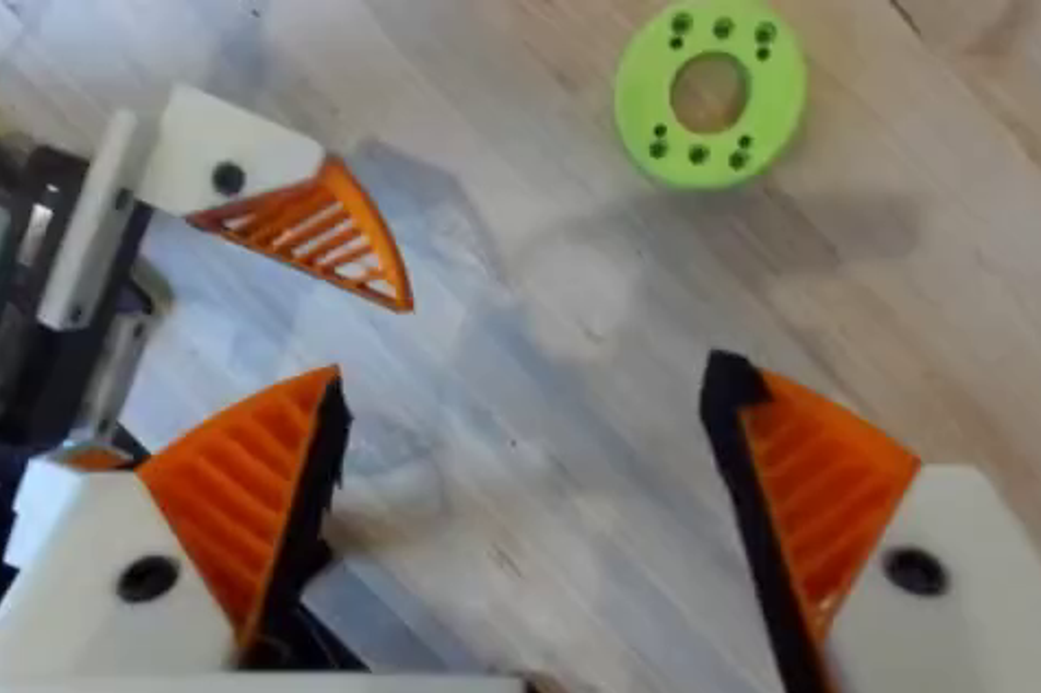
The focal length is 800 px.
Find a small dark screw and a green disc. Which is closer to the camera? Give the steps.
Small dark screw: at (226, 175), depth ≈ 25.4 cm
Green disc: at (692, 160), depth ≈ 38.6 cm
Depths: 25.4 < 38.6
Closer: small dark screw
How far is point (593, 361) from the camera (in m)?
0.425
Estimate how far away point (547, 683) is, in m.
0.459
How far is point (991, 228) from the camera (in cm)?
39.0
